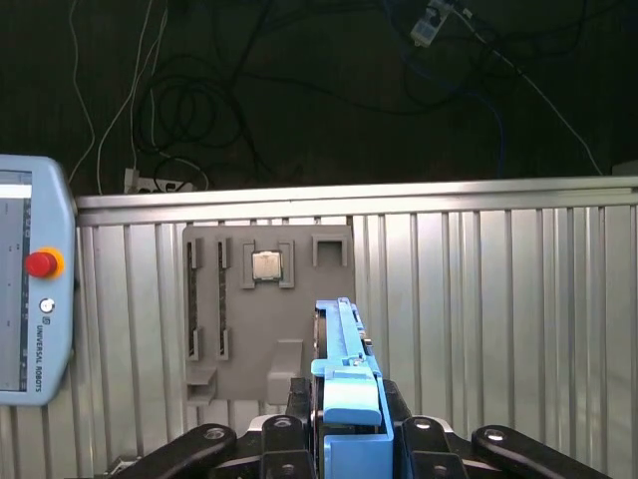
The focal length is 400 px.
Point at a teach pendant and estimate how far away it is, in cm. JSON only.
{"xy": [30, 288], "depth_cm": 45.5}
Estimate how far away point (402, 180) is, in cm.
133.0
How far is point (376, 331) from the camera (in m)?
0.495
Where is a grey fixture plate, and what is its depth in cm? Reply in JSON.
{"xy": [225, 299], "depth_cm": 48.3}
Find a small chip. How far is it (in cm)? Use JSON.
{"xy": [265, 265], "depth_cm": 47.3}
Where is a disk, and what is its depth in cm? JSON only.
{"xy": [340, 344], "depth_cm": 17.4}
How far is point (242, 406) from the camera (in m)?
0.496
